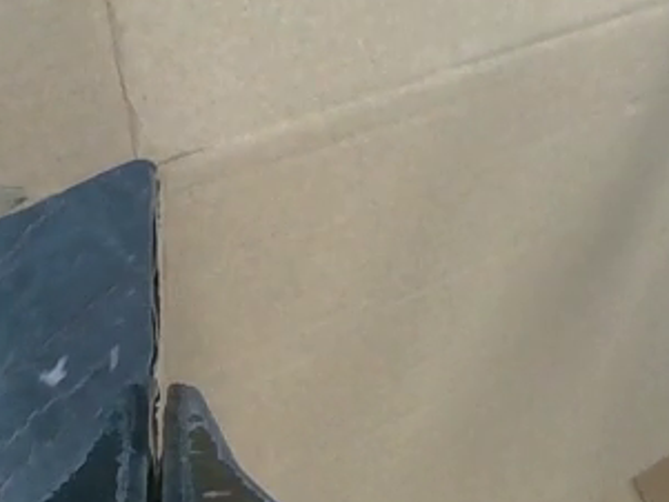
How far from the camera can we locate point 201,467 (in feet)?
0.354

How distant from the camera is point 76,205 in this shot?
0.347 metres

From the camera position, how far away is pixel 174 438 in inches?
4.68

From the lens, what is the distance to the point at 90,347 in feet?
1.097

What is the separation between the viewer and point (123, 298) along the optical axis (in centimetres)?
34.6

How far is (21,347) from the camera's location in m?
0.322

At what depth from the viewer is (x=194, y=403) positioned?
0.135 metres

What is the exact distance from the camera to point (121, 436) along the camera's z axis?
0.118m

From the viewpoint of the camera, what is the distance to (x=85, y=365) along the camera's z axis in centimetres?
33.2
